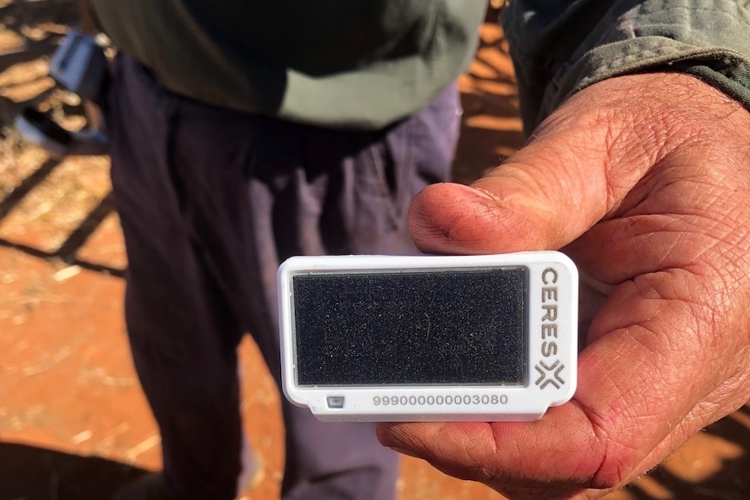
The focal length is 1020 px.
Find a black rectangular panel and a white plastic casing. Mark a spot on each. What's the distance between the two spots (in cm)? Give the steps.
Black rectangular panel: pixel (411, 327), depth ≈ 26.5 cm
White plastic casing: pixel (451, 397), depth ≈ 26.6 cm
Offset in the image plane ≈ 2.1 cm
Depth offset = 26.6 − 26.5 = 0.1 cm
Distance = √(offset in the image plane² + depth offset²) = √(2.1² + 0.1²) = 2.1 cm
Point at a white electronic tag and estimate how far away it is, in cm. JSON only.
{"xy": [430, 335], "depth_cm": 26.6}
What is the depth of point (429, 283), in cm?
26.5
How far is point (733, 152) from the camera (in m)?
0.270
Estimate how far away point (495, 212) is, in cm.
25.2
